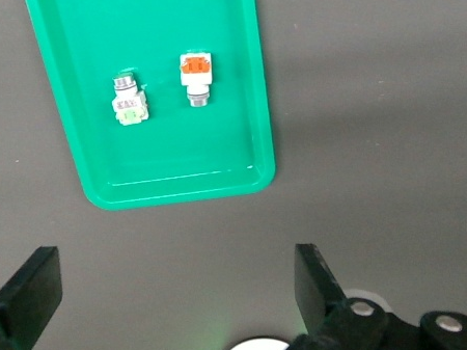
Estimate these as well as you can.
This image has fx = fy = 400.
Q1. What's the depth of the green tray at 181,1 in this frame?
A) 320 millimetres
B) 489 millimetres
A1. B)

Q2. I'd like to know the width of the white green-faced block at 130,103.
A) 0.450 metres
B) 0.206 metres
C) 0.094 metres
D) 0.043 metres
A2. D)

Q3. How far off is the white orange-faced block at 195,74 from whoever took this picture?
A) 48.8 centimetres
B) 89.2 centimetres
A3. A)

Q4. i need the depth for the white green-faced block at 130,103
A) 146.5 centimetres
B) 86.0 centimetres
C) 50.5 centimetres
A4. C)

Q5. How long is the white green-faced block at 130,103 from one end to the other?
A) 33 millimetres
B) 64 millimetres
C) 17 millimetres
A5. B)

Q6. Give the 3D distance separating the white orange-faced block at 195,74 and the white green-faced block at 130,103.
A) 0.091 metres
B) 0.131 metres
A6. A)

